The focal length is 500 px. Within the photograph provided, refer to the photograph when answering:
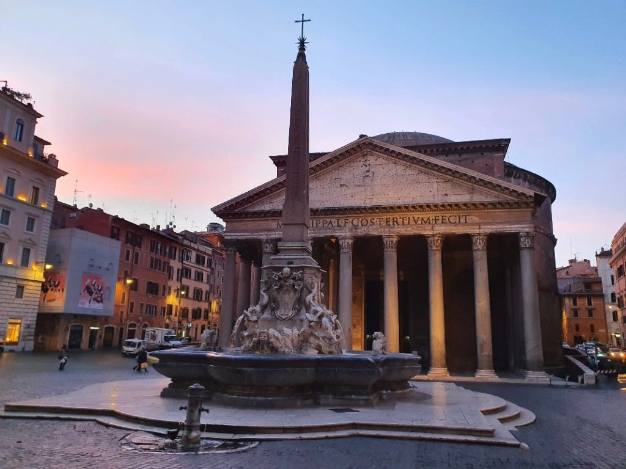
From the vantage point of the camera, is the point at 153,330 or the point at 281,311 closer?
the point at 281,311

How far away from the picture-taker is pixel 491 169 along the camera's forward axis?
32594 millimetres

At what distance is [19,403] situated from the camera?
28.3 ft

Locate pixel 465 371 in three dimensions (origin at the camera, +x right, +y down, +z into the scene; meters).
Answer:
(9.26, 8.34, 30.23)

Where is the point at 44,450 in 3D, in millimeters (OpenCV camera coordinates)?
(-3233, 2606, 6004)

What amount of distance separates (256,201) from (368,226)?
661 cm

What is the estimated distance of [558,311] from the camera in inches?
1458

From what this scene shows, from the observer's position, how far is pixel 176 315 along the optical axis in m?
52.1

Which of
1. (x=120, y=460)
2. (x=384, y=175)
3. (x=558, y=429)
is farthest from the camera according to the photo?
(x=384, y=175)

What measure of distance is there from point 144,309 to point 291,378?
4045cm

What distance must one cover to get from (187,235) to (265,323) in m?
50.0

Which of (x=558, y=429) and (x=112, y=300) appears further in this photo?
(x=112, y=300)

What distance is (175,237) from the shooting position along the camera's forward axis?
51.4m

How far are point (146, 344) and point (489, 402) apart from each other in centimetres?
2719

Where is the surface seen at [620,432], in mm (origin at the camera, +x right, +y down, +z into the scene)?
(5560, 3583, 8992)

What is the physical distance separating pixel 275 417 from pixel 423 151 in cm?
2853

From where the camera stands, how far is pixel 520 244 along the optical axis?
80.5 feet

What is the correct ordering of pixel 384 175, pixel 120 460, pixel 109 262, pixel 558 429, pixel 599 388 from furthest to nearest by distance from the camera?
1. pixel 109 262
2. pixel 384 175
3. pixel 599 388
4. pixel 558 429
5. pixel 120 460

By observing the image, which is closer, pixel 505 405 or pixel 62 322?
pixel 505 405

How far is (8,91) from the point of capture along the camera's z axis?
104ft

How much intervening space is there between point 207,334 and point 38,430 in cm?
504

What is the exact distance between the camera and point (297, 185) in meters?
11.1

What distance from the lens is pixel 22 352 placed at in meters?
30.4
